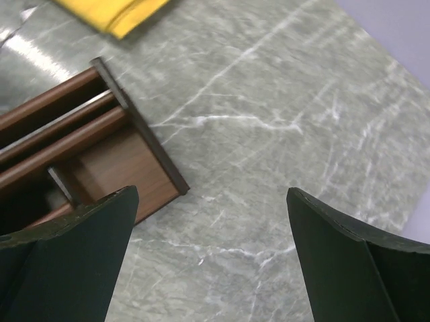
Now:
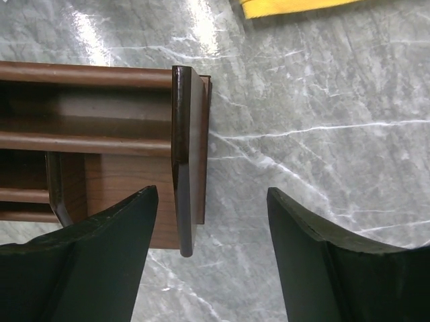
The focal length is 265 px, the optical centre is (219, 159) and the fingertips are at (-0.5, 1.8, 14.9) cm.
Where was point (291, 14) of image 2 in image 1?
[145, 21]
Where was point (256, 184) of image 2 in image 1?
[205, 139]
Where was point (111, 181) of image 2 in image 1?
[101, 178]
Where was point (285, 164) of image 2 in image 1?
[213, 113]
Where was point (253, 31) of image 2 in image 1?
[130, 46]
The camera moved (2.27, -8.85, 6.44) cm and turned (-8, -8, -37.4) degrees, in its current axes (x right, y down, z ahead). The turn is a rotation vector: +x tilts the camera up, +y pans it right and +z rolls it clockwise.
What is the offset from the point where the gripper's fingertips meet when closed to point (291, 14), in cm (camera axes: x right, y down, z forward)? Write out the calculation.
Same point in image 1: (145, 21)
Lens distortion: small
With the camera's turn undone = (145, 21) rotated by (8, 8, 37.4) degrees = (295, -34)
Shift in y = -34 - 14 = -48 px
Pixels from centre = -34 - 159 = -193 px
Depth = (focal length × move down - pixels from centre × move ahead) / shift = (265 × (-8.85) - (-193) × 6.44) / (-48) = (-2345.25 - (-1242.92)) / (-48) = -1102.33 / (-48) = 23.0 cm
Right of the camera ≈ 6.3 cm
Down from the camera ≈ -12.7 cm
Offset = (right, down, depth) - fingertips = (6.3, -12.7, 23.0) - (-0.5, 1.8, 14.9) = (6.8, -14.5, 8.1) cm
Between the fingers? no
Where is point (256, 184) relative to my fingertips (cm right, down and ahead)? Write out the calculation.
Same point in image 1: (205, 139)
Lens distortion: small
With the camera's turn undone = (205, 139) rotated by (8, 8, 37.4) degrees = (267, 111)
Shift in y = 111 - 184 = -73 px
Pixels from centre = 111 - 159 = -48 px
Depth = (focal length × move down - pixels from centre × move ahead) / shift = (265 × (-8.85) - (-48) × 6.44) / (-73) = (-2345.25 - (-309.12)) / (-73) = -2036.13 / (-73) = 27.9 cm
Right of the camera = (x - centre x) × depth / focal length = (256 - 219) × 27.9 / 265 = 3.9 cm
Down from the camera = (y - centre y) × depth / focal length = (184 - 159) × 27.9 / 265 = 2.6 cm
Offset = (right, down, depth) - fingertips = (3.9, 2.6, 27.9) - (-0.5, 1.8, 14.9) = (4.4, 0.8, 13.0) cm
Between the fingers? no
